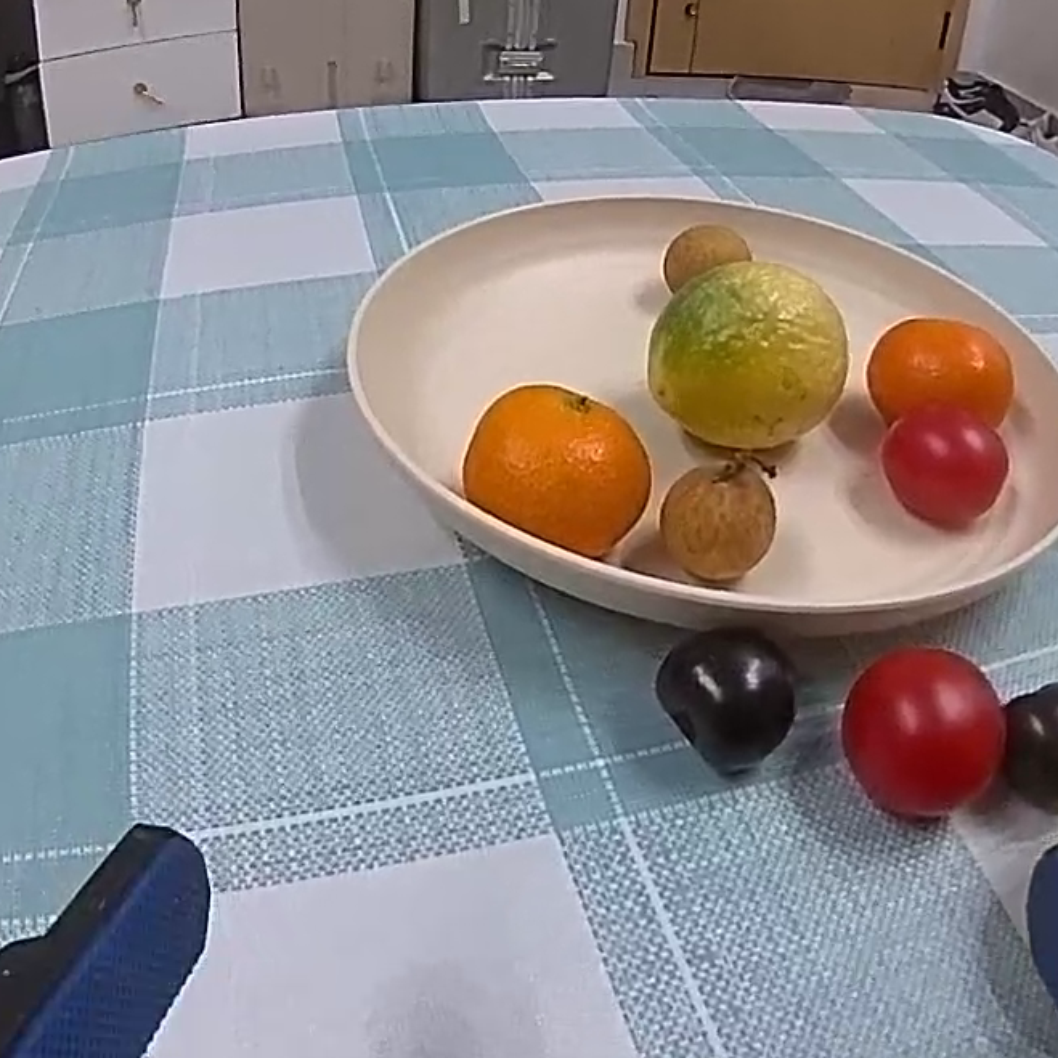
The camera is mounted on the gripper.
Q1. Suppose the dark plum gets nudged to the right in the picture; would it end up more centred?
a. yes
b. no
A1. b.

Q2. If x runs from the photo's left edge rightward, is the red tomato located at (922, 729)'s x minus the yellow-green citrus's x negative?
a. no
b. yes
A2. a.

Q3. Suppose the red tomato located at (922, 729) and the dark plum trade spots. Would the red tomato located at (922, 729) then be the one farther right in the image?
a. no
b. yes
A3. a.

